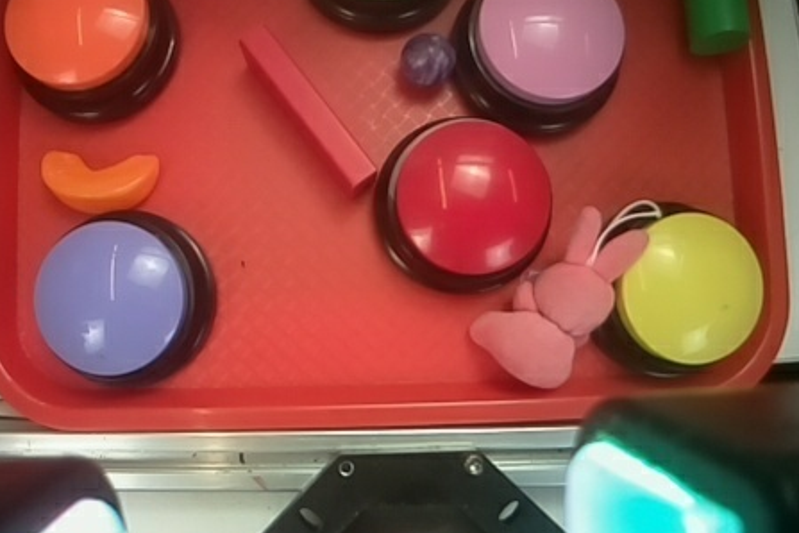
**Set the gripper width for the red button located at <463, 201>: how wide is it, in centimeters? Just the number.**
8.1

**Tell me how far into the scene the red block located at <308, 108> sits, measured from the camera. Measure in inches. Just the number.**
11.0

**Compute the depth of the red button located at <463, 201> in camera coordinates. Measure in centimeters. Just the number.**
26.7

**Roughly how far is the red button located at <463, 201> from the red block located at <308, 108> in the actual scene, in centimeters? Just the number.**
8.6

